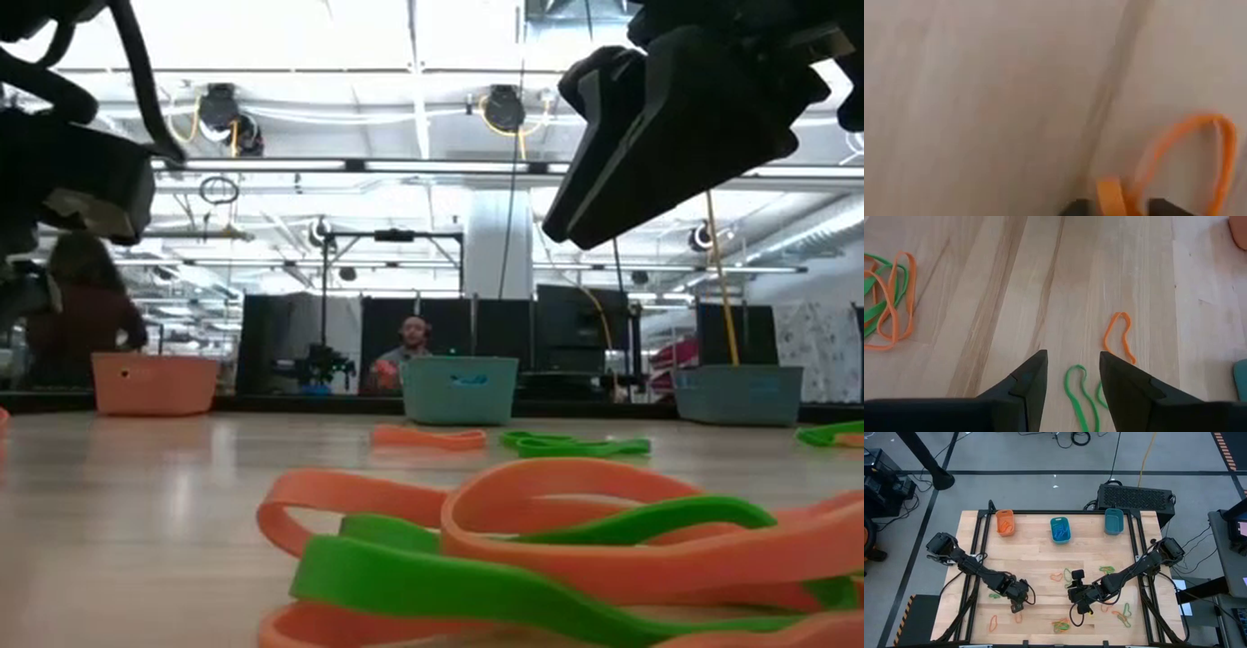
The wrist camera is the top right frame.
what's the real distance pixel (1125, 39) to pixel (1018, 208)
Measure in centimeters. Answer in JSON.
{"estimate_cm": 5.4}
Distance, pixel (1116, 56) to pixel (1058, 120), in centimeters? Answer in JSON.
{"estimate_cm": 2.3}
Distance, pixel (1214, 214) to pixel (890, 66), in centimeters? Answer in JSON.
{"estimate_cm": 9.7}
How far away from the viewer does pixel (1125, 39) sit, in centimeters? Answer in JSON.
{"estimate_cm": 10.7}
